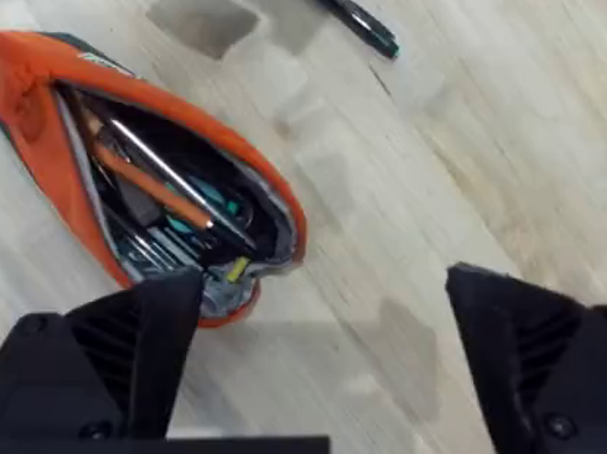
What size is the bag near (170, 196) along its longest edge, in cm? Approximately 20.9 cm.
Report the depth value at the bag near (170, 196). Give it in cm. That's 33.5 cm.
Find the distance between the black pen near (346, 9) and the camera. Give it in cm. Estimated at 40.4 cm.
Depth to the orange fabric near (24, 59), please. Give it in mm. It's about 284 mm away.
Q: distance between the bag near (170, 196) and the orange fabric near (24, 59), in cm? My estimate is 10.7 cm.
